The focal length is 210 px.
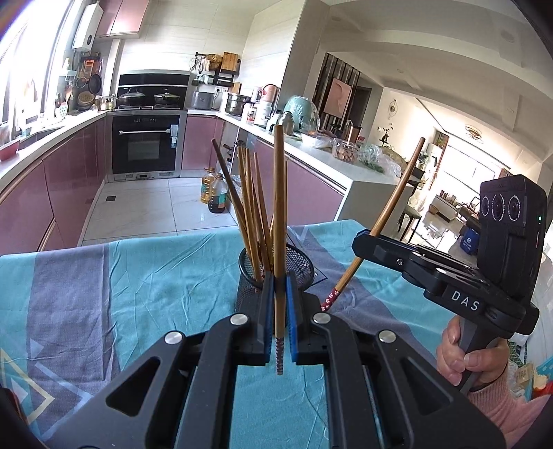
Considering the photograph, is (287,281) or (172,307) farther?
(172,307)

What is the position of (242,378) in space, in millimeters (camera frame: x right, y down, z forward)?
(-41, 176, 192)

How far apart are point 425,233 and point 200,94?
423.1cm

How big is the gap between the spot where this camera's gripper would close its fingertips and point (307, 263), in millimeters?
131

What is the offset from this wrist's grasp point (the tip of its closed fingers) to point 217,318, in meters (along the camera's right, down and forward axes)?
(-0.081, 0.091, 0.123)

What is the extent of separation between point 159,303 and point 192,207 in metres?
1.700

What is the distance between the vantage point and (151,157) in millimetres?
1909

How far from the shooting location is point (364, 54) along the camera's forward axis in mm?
2426

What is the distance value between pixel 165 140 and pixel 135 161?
400 millimetres

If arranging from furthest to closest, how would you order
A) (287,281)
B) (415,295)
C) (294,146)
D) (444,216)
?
1. (444,216)
2. (294,146)
3. (415,295)
4. (287,281)

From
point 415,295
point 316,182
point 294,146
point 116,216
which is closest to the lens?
point 415,295

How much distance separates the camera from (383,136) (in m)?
4.223

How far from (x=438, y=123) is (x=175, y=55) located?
6.705 m

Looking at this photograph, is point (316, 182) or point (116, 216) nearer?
point (316, 182)

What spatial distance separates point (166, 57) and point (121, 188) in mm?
1650

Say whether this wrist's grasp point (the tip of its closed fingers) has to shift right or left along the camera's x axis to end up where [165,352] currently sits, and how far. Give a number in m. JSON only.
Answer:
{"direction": "left", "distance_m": 0.038}

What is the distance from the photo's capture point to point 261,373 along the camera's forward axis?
0.203 meters

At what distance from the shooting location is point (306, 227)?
496mm

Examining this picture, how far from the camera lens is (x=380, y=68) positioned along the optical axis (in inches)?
111.23

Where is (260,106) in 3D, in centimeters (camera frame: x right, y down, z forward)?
(-15.7, -101.3, 163.3)

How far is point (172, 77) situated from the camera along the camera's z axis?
5.967ft

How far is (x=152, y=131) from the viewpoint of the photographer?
1.753m

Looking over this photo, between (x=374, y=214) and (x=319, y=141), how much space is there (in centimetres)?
48.1

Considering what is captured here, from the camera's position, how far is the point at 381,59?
2.353 metres

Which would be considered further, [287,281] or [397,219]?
[397,219]

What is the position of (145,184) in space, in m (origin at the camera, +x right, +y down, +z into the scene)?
(-1.412, -0.416, 1.917)

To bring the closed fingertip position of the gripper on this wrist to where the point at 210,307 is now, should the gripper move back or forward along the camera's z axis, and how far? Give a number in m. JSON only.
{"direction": "forward", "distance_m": 0.136}
